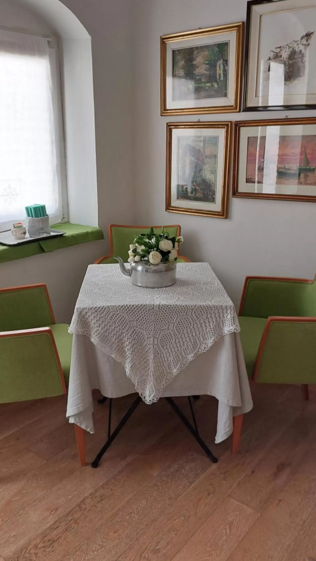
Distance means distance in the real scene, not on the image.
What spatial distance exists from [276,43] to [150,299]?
1.81 metres

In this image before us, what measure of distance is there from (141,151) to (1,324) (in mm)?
1805

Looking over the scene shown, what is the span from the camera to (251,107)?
2.85m

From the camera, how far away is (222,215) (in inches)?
124

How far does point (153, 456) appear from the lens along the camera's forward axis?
7.63 ft

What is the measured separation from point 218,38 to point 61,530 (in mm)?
2930

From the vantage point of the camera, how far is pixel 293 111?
2.72 meters

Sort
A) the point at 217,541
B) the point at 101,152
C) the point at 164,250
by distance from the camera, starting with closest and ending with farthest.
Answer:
the point at 217,541
the point at 164,250
the point at 101,152

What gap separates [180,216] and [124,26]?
1448 millimetres

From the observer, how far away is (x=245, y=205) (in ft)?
10.0

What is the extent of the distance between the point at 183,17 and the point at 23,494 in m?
3.05

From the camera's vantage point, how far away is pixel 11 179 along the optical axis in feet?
10.2

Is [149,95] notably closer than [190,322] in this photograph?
No

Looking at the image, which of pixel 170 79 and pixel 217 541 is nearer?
pixel 217 541

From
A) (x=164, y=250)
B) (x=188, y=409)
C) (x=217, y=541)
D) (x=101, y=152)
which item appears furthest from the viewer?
(x=101, y=152)

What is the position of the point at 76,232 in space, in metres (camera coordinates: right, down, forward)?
(-0.59, -0.34, 3.22)

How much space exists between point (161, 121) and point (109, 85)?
45 centimetres

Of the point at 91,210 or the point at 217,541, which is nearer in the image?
the point at 217,541

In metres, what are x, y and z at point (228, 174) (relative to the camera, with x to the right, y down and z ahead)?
(0.49, -0.73, 3.08)

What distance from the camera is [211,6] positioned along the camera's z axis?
9.53 ft

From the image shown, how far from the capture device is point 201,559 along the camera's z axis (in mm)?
1764

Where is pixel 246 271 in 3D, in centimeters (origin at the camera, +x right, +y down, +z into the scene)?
(62, -6, 317)

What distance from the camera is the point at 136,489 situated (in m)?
2.11
